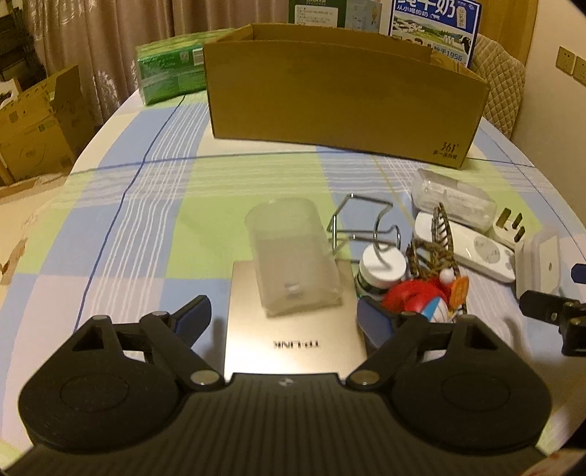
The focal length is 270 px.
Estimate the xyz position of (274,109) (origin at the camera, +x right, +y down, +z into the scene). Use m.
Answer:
(-0.013, -0.143, 0.292)

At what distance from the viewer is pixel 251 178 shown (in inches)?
11.05

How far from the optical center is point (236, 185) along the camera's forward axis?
27.2cm

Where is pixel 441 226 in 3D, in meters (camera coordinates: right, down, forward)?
(0.130, -0.006, 0.200)

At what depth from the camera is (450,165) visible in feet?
1.016

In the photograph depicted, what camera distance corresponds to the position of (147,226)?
23.0cm

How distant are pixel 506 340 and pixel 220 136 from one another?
14.90 inches

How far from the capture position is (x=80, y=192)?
26.6cm

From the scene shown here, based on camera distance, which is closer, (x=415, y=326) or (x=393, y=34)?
(x=415, y=326)

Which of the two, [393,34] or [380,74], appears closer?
[380,74]

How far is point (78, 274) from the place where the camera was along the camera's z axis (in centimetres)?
18.9

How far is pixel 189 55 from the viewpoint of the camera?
39.1 centimetres

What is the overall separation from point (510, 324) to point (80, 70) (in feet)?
6.419

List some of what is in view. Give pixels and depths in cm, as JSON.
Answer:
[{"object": "frosted translucent plastic cup", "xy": [293, 256], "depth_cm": 17.3}, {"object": "router", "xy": [293, 340], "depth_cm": 15.7}]

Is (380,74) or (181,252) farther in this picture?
(380,74)

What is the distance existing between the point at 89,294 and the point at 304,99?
0.941ft

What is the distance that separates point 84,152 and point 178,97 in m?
0.207

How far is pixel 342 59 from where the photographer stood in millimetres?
235
